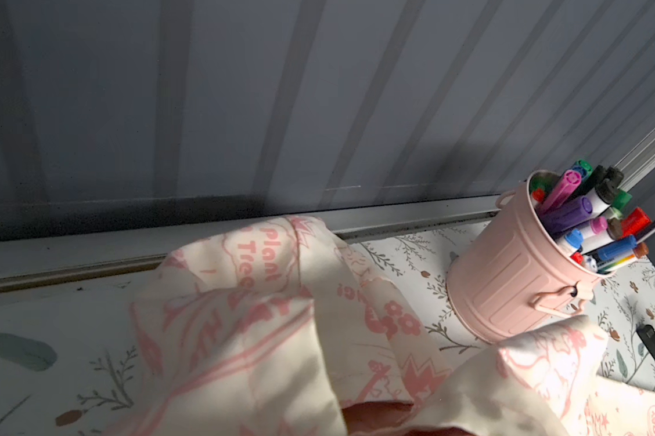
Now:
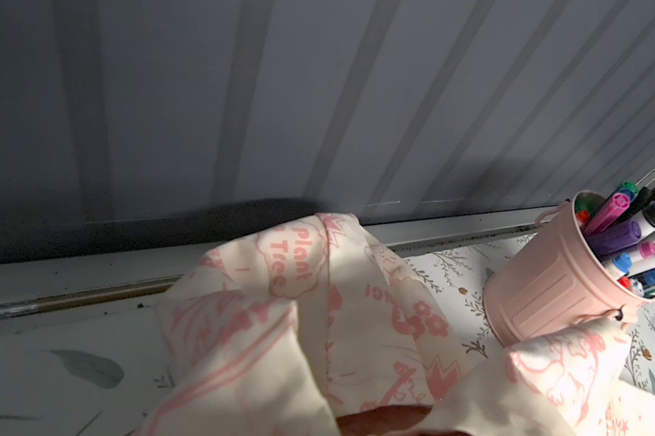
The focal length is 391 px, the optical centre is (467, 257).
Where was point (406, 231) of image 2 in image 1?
[369, 216]
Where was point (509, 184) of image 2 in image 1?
[475, 168]
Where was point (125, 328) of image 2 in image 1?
[59, 311]
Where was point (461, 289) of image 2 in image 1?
[424, 272]
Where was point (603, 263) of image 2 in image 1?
[556, 240]
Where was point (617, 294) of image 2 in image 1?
[571, 271]
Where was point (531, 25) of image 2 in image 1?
[478, 2]
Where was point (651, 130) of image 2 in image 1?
[618, 114]
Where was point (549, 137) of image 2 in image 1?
[512, 120]
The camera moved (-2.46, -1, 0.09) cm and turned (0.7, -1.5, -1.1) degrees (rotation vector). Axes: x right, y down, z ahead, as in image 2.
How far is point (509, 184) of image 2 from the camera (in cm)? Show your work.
In image 1: (475, 168)
Lens distortion: small
With the camera's turn undone = (475, 168) rotated by (-0.7, 1.5, 1.1) degrees = (487, 173)
Parallax in x = 487 - 509 = -22 px
Pixels from centre = 487 - 467 = 20 px
Depth = (focal length * move right - pixels from centre * move ahead) / parallax = (391 * (-2.46) - 20 * 0.09) / (-22) = (-961.86 - 1.8) / (-22) = -963.66 / (-22) = 43.8 cm
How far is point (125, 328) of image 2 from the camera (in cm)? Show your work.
In image 1: (59, 311)
Lens distortion: small
With the camera's turn undone = (59, 311) rotated by (-0.7, 1.5, 1.1) degrees = (78, 307)
Parallax in x = 78 - 125 = -47 px
Pixels from centre = 78 - 467 = -389 px
Depth = (focal length * move right - pixels from centre * move ahead) / parallax = (391 * (-2.46) - (-389) * 0.09) / (-47) = (-961.86 - (-35.01)) / (-47) = -926.85 / (-47) = 19.7 cm
